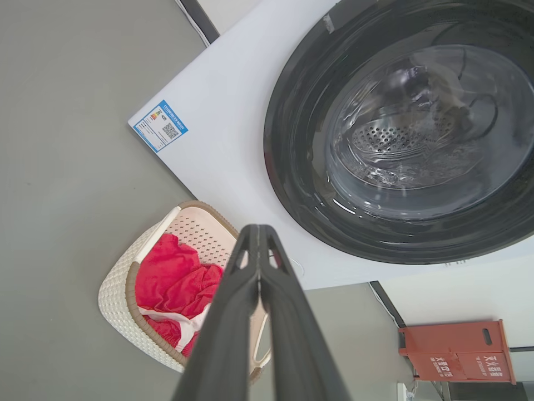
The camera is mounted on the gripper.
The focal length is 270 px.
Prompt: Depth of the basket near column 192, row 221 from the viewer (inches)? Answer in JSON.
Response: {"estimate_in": 20.7}

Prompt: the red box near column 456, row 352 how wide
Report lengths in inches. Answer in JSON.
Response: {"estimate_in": 12.9}

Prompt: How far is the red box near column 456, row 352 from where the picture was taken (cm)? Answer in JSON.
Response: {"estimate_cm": 142.8}

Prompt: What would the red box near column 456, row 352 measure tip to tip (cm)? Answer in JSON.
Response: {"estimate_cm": 49.6}

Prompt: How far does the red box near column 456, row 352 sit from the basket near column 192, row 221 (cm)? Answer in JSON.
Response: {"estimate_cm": 170.3}

